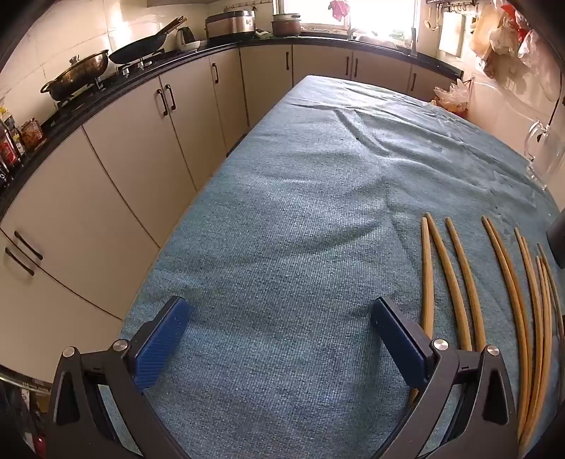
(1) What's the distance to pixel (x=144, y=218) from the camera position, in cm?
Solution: 78.2 cm.
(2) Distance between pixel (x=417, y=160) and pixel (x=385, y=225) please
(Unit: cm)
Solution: 11.7 cm.
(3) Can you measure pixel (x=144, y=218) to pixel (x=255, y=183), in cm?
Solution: 82.9 cm.
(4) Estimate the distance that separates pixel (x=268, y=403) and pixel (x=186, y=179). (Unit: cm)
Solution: 110.7 cm.
